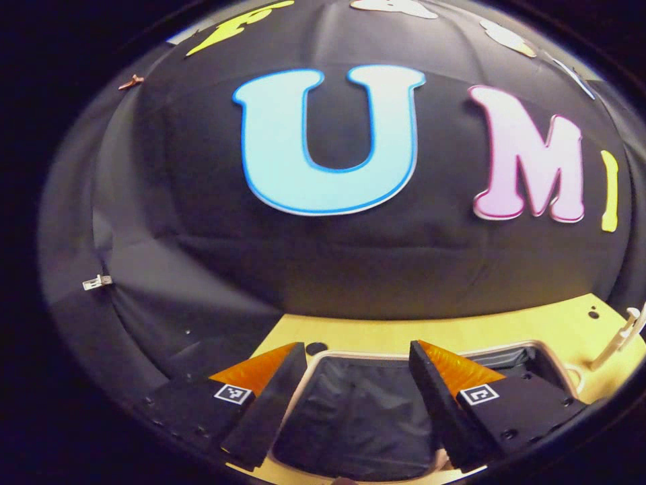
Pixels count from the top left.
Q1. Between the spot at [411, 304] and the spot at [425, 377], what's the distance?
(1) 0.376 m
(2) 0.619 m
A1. 1

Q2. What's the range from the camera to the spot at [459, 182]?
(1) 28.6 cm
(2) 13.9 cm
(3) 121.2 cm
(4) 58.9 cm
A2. 1

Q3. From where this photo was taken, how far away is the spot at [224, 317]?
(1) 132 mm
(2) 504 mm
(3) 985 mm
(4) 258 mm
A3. 2

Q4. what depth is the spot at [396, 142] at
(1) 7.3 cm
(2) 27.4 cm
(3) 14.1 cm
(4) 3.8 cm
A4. 2

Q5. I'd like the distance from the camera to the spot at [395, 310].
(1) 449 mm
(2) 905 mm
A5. 1

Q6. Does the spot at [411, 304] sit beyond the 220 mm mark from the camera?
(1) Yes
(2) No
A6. 1

